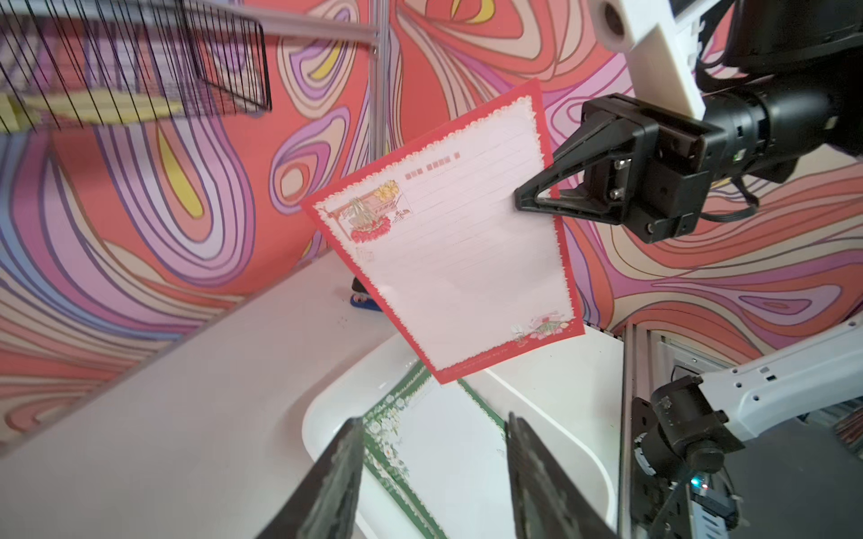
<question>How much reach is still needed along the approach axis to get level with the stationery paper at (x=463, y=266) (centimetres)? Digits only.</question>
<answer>16.2</answer>
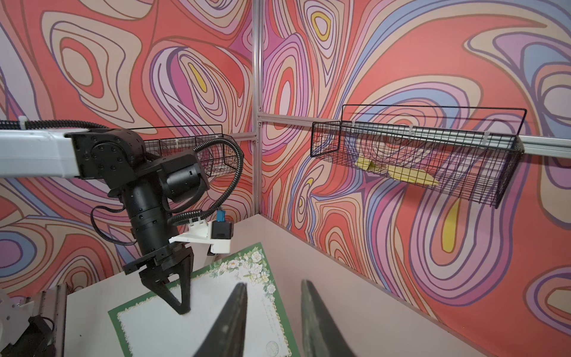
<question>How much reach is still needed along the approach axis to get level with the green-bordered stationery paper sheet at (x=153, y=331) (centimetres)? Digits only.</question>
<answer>11.1</answer>
